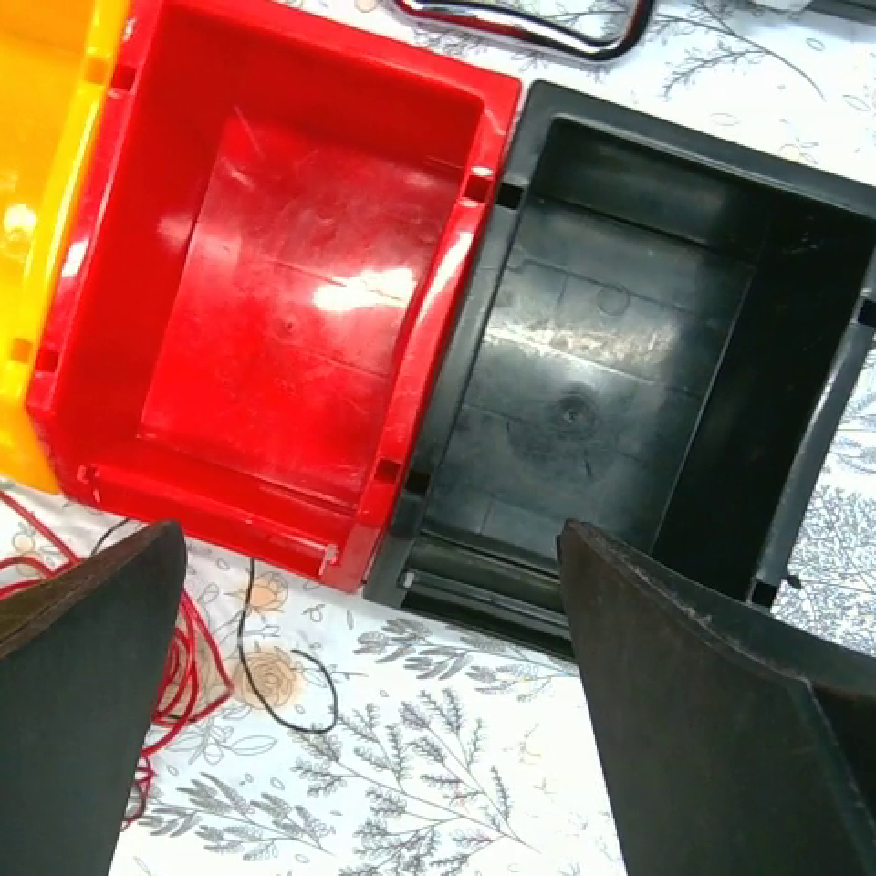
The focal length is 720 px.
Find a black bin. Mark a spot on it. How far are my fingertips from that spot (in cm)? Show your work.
Where the fingertips would meet: at (369, 538), depth ≈ 14.9 cm
Black bin: at (677, 292), depth ≈ 28.2 cm
Ahead = object depth − fingertip depth = 28.2 − 14.9 = 13.3 cm
Right of the fingertips ≈ 12.0 cm
Down from the fingertips ≈ -7.9 cm
Straight-line distance = √(ahead² + right² + down²) = √(13.3² + 12.0² + (-7.9)²) = 19.6 cm
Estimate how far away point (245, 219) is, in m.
0.290
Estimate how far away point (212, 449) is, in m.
0.300
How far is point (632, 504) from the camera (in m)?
0.291
